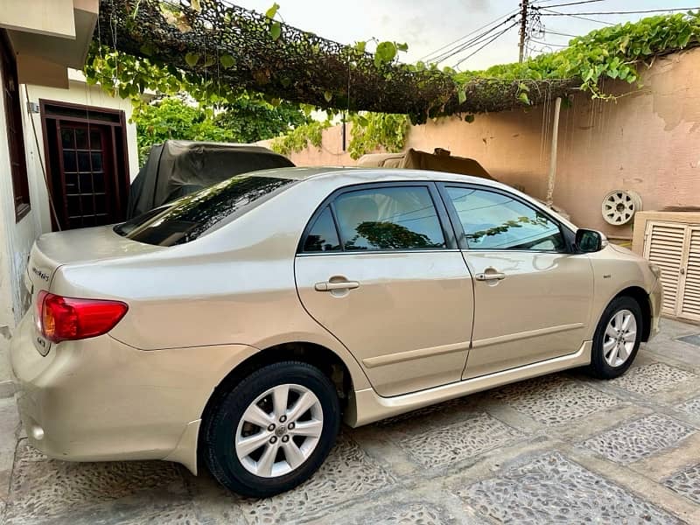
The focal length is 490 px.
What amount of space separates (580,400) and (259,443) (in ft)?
7.79

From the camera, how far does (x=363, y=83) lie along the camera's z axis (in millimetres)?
5906

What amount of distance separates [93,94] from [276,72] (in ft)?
17.7

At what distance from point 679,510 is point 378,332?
1.62 meters

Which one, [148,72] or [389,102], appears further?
[389,102]

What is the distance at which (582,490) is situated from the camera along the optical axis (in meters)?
2.42

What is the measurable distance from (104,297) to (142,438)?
606 mm

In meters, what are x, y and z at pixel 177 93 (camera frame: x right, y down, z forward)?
(-2.18, -2.14, 6.20)

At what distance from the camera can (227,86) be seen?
227 inches

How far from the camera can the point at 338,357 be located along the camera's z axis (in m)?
2.46

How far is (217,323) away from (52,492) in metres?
1.22

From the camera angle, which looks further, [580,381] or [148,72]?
[148,72]

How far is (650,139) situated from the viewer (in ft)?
20.7

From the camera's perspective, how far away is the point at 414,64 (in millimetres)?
5984

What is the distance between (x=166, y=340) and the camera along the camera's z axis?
2.00m

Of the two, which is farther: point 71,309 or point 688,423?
point 688,423

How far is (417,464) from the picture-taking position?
2.64 metres

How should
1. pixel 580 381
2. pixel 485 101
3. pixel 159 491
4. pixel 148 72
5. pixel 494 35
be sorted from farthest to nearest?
pixel 494 35
pixel 485 101
pixel 148 72
pixel 580 381
pixel 159 491

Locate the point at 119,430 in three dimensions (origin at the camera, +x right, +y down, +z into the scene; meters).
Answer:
(-0.93, 0.68, 1.97)

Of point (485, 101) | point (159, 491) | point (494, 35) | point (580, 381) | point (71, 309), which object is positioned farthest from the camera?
point (494, 35)

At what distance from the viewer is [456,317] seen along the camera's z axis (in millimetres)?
2811

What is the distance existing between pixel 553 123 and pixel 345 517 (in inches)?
263

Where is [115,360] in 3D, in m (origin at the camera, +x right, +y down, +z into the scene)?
(-0.92, 0.38, 1.92)
